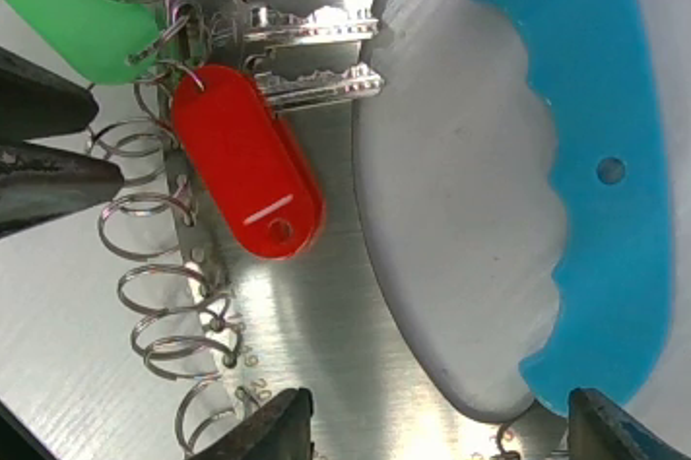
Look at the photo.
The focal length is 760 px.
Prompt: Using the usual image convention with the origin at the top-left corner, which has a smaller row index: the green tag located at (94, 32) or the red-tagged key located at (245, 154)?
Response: the green tag

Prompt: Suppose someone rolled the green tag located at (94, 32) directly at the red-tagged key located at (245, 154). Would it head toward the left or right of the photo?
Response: right

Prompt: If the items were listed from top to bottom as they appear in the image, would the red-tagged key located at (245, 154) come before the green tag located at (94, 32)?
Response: no

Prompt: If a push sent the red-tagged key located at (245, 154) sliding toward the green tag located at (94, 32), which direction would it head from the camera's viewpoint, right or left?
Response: left

